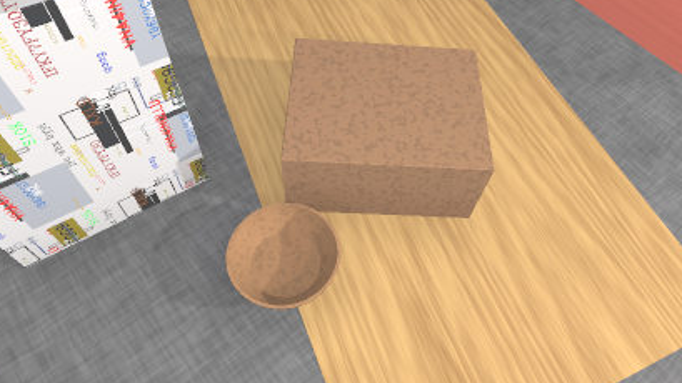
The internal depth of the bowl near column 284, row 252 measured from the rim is 20 mm.
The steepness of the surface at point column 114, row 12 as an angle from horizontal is 90 degrees.
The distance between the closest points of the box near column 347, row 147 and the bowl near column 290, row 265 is 7 mm.
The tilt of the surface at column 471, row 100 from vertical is 90 degrees.
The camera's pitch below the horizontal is 60 degrees.
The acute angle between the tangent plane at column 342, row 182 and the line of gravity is 0 degrees.
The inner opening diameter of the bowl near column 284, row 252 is 76 mm.
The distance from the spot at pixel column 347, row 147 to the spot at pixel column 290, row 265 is 100 mm.
